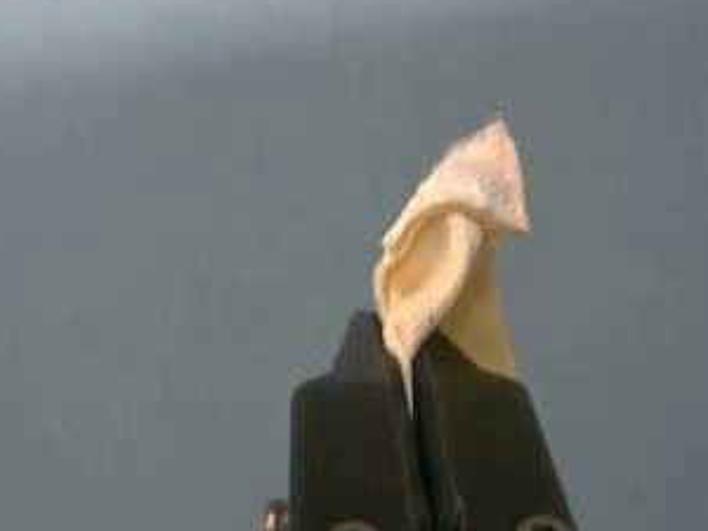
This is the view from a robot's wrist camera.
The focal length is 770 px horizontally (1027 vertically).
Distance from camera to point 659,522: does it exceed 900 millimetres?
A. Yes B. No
B
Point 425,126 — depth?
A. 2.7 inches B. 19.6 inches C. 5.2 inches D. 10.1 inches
B
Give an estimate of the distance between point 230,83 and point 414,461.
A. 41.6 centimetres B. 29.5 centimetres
A
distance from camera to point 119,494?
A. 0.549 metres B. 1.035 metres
A
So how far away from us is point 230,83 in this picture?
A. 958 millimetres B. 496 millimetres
B
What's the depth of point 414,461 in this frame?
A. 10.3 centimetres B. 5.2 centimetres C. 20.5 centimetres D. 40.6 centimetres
A
